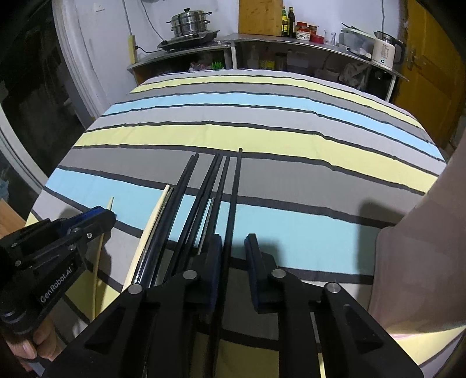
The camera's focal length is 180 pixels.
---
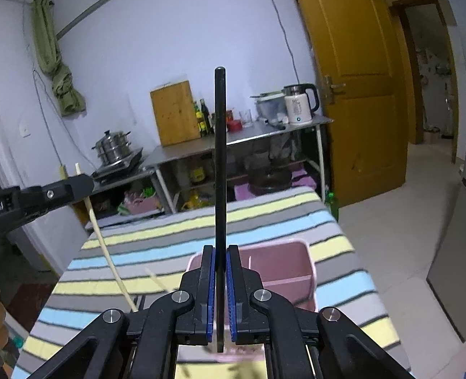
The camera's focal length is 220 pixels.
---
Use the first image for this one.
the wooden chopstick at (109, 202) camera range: 162 mm
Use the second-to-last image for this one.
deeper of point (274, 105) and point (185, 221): point (274, 105)
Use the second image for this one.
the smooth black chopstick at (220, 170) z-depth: 101 mm
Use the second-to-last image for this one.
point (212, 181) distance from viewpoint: 162 mm
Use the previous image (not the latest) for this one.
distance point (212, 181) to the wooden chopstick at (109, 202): 116 mm
